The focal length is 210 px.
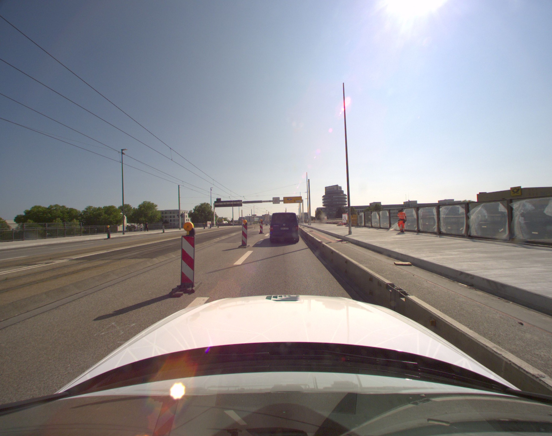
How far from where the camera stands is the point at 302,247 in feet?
35.4

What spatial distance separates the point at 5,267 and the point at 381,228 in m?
23.0

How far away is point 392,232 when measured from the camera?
15.3 metres

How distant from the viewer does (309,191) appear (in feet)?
144

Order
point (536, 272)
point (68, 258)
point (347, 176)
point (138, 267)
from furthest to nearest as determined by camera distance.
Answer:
point (347, 176), point (68, 258), point (138, 267), point (536, 272)

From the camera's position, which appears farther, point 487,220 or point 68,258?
point 487,220

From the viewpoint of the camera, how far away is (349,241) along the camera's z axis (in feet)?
45.4

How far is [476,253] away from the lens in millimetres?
6756

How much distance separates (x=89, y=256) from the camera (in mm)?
8139

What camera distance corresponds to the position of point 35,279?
4.95 m

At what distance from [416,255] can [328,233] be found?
13421 millimetres

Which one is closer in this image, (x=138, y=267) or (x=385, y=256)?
(x=138, y=267)

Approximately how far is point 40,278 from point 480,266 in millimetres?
11125

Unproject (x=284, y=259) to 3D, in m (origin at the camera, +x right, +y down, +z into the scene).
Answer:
(0.16, 1.59, 7.81)

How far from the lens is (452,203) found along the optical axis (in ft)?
38.6

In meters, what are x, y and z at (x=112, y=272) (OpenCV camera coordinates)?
(-4.47, 1.46, 5.50)

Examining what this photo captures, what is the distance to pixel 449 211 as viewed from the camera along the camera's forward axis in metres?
12.0

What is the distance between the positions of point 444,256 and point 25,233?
35956 millimetres

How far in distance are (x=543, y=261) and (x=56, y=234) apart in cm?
3914

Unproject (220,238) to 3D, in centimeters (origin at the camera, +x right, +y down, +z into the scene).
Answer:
(-449, 159, 1550)

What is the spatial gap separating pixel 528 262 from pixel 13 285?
12.3m

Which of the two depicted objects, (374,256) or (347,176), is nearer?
(374,256)

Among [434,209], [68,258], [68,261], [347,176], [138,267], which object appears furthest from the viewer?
[347,176]
